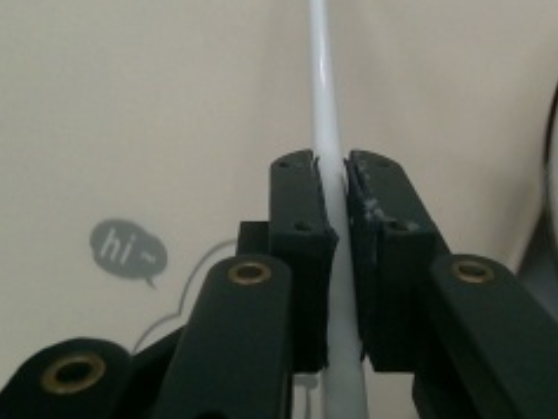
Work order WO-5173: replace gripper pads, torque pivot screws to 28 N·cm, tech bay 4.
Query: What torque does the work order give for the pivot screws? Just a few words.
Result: 28 N·cm
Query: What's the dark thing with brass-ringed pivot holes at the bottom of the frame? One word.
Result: Gripper
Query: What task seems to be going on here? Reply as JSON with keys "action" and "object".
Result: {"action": "gripping", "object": "thin white rod"}
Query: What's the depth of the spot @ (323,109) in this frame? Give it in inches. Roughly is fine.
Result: ~6 in
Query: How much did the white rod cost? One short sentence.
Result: I can't tell its price from the photo.
